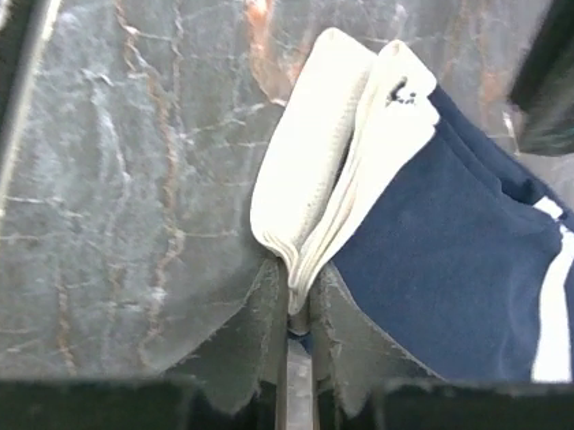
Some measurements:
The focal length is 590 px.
viewer distance to point (390, 12): 16.3 centimeters
point (179, 93) camera range: 13.3 centimeters
point-to-point distance point (179, 93)–point (390, 12): 6.7 centimeters
depth to point (58, 235): 12.4 centimeters
camera range to point (216, 25): 13.4 centimeters
point (166, 408) observed depth: 3.4 centimeters
